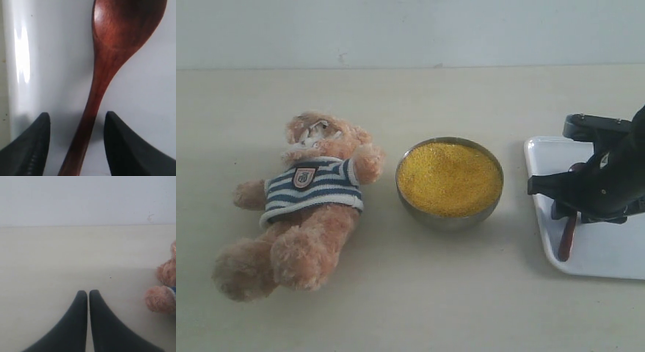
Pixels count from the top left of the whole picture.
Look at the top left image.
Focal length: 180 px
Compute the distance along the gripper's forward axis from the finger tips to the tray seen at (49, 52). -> roughly 1.1 in
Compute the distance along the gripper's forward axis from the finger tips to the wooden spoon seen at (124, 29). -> roughly 0.8 in
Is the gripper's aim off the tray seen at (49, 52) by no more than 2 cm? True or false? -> false
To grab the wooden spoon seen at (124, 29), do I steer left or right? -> right
